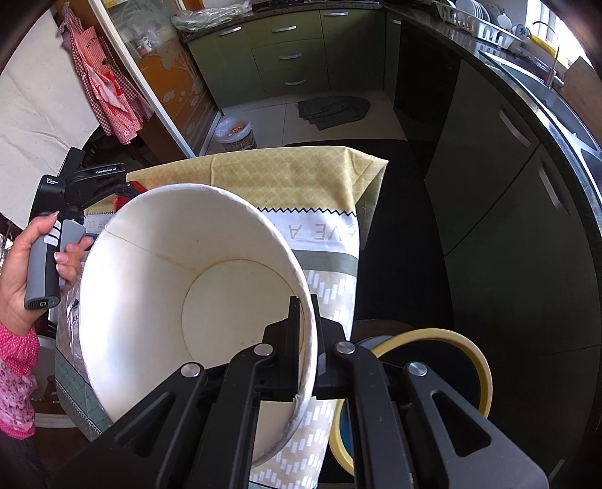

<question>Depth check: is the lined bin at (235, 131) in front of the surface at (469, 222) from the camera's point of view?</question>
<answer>no</answer>
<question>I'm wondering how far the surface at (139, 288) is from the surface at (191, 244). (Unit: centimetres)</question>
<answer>It comes to 6.3 cm.</answer>
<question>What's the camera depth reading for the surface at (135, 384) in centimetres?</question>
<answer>About 11.9 cm.</answer>
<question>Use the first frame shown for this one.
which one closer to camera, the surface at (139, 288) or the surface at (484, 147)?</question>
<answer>I'd say the surface at (139, 288).</answer>
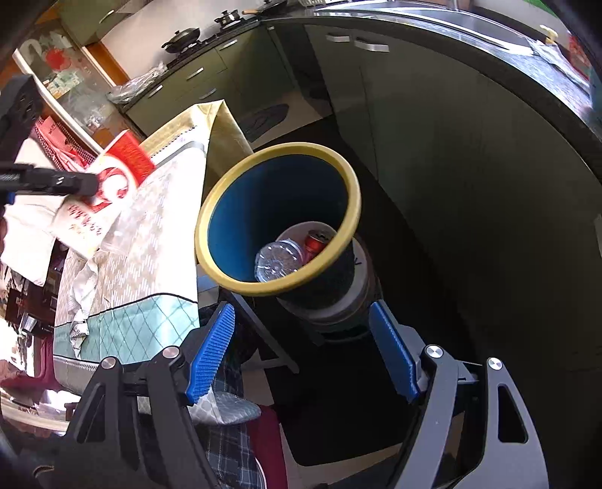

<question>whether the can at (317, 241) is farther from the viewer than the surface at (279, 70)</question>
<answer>no</answer>
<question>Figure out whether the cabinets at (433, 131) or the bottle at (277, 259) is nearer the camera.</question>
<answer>Should be the bottle.</answer>
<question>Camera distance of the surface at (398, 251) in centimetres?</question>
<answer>81.0 cm, roughly.</answer>
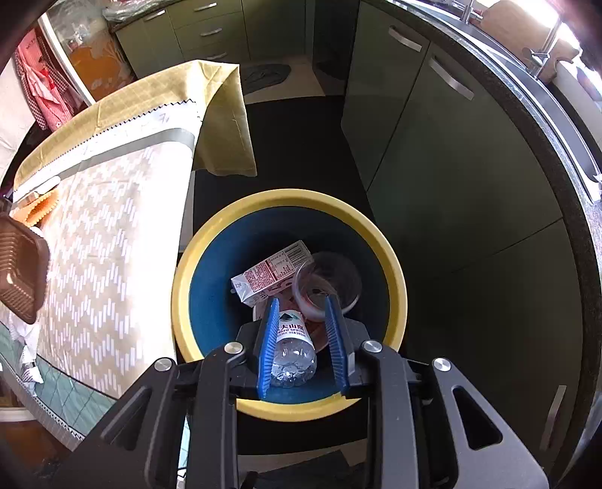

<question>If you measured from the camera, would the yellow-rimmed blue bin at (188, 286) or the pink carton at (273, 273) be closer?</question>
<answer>Should be the yellow-rimmed blue bin.</answer>
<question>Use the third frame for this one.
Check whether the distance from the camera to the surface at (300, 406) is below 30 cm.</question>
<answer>yes</answer>
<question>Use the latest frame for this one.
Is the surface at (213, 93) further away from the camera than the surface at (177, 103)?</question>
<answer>yes</answer>
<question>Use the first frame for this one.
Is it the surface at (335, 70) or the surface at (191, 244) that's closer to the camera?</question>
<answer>The surface at (191, 244).</answer>
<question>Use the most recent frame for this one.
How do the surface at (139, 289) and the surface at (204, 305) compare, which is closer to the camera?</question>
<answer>I'd say the surface at (139, 289).</answer>
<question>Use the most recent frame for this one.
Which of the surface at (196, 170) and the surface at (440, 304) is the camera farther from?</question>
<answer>That's the surface at (196, 170).</answer>
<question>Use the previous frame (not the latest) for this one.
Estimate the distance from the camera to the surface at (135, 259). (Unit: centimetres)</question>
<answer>The surface at (135, 259) sits about 27.3 cm away.</answer>
